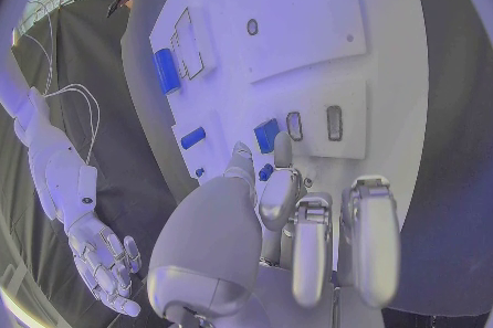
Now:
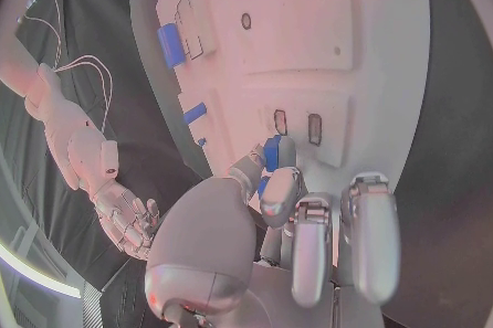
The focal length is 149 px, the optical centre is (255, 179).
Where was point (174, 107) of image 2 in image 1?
[167, 141]
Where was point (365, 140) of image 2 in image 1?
[384, 123]
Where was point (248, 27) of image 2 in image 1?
[254, 32]
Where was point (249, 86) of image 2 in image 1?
[255, 96]
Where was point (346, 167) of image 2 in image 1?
[369, 158]
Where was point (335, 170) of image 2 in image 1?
[359, 163]
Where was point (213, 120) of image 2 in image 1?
[213, 144]
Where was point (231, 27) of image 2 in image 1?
[235, 36]
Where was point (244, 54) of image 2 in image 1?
[251, 61]
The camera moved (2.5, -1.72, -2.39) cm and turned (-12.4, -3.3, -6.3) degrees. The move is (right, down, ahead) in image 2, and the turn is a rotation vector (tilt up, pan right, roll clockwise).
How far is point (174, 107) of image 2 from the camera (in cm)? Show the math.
Match in image 1: (167, 141)
Lens distortion: too large to triangulate
Depth by eye ≈ 41.8 cm
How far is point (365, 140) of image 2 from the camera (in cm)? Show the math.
Match in image 1: (384, 123)
Lens distortion: too large to triangulate
Depth by eye ≈ 9.9 cm
